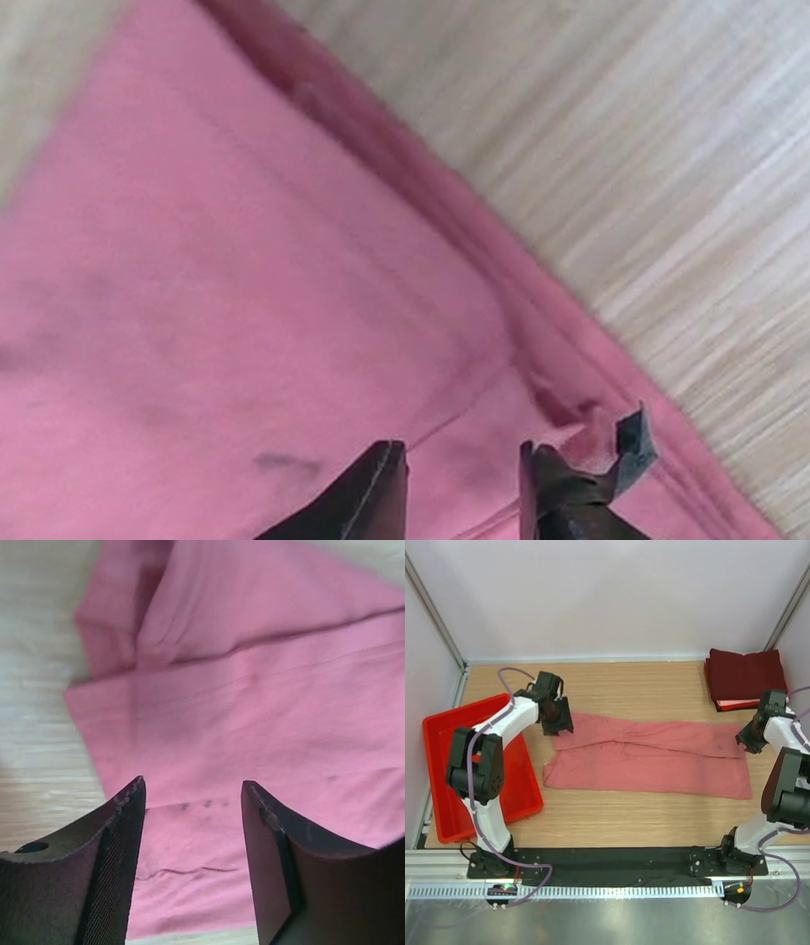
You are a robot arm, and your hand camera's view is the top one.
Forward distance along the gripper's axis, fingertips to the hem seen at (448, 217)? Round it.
Roughly 6cm.
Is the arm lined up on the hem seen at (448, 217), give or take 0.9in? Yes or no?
Yes.
